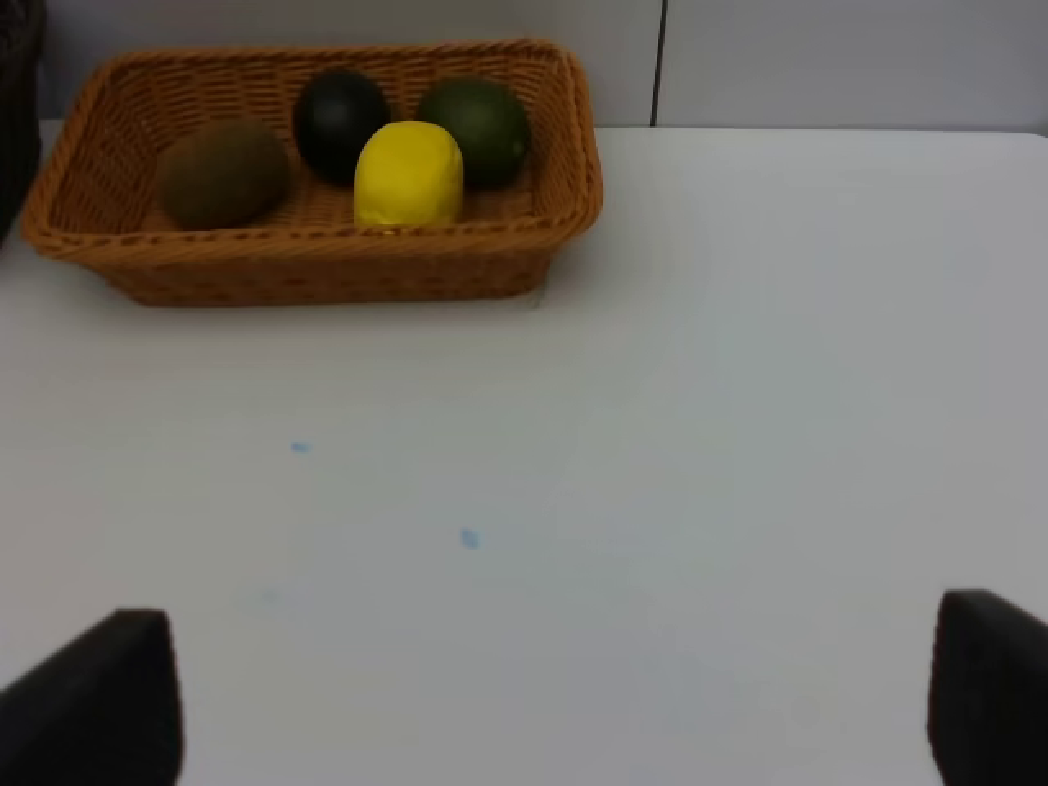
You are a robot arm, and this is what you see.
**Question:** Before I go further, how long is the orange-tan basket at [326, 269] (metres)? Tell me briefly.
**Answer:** The actual length of the orange-tan basket at [326, 269] is close to 0.290 m.

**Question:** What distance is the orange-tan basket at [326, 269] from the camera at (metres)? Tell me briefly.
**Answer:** In camera coordinates, the orange-tan basket at [326, 269] has a depth of 0.505 m.

